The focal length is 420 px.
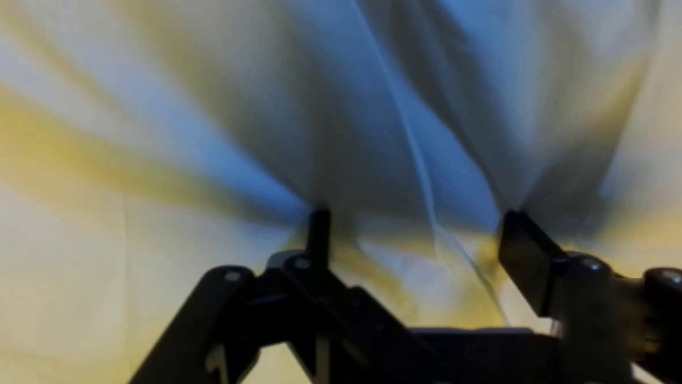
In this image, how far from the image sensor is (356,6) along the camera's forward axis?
4.90 inches

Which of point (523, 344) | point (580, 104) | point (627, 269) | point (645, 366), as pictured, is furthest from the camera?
point (627, 269)

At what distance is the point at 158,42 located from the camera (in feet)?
0.405

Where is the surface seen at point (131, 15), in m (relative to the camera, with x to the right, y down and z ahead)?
(-0.059, -0.050, 0.119)

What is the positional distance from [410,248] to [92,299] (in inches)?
4.96

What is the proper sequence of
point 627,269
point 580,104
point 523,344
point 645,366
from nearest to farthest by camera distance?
point 523,344 < point 645,366 < point 580,104 < point 627,269

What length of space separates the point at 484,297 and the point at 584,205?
0.050 metres

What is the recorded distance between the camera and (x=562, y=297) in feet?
0.330

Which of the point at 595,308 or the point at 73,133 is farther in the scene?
the point at 73,133

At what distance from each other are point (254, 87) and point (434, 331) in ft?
0.291

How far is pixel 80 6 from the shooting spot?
0.384 ft

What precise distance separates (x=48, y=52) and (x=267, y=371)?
141 millimetres

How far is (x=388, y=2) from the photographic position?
0.126 metres

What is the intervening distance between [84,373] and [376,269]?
13.3cm

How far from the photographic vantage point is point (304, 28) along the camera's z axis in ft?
0.412

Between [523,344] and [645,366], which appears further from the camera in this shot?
[645,366]

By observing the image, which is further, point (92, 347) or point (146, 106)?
point (92, 347)

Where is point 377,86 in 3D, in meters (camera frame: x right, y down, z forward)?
(0.012, -0.034, 0.135)

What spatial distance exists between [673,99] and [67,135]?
192mm

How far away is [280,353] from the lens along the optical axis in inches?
6.94

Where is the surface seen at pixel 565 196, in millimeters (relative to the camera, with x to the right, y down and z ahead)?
(80, 1, 153)

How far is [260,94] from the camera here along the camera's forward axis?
0.135 metres

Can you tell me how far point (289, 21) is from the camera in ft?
0.408
